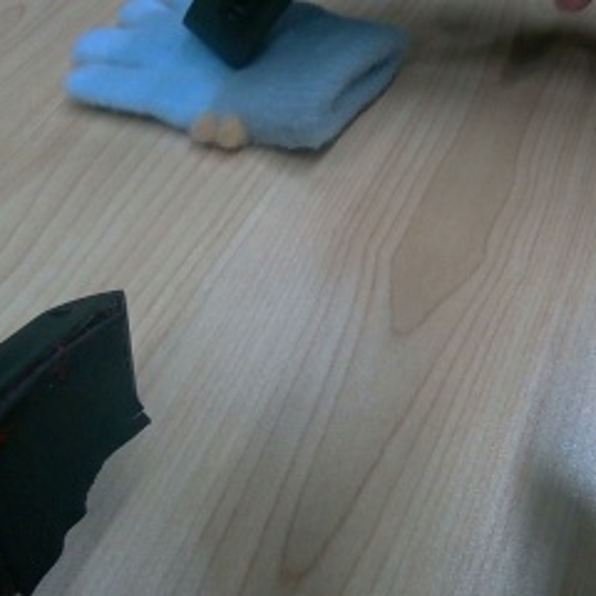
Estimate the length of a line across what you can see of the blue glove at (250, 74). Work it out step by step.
Real span: about 11.9 cm
Endpoints: (70, 72), (391, 77)
Span in the image = sqrt((391 - 70)^2 + (77 - 72)^2) = 321 px
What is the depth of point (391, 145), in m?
0.172
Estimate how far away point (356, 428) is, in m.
0.119
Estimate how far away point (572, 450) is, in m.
0.113
